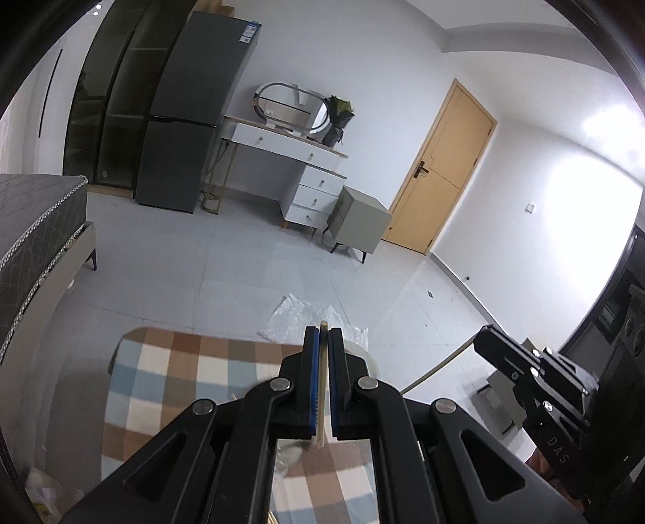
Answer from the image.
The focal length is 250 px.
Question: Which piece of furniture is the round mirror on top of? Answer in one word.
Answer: Desk

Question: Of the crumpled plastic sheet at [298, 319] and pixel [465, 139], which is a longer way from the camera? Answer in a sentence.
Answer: Of the crumpled plastic sheet at [298, 319] and pixel [465, 139], the more remote from the camera is pixel [465, 139].

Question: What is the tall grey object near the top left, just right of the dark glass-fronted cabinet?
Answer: It is a grey refrigerator.

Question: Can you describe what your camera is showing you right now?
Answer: Your black gripper is held over a checked cloth in a bright bedroom with a bed, a fridge, a white dressing table, a grey bedside cabinet and a wooden door.

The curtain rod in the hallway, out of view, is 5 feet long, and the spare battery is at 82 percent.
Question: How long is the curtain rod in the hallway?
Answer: The curtain rod in the hallway is 5 feet long.

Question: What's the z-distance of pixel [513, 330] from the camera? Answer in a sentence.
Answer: Relative to the camera, pixel [513, 330] sits at a depth of 1.97 m.

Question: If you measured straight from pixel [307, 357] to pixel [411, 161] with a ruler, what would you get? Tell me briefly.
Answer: distance from pixel [307, 357] to pixel [411, 161] is roughly 2.70 m

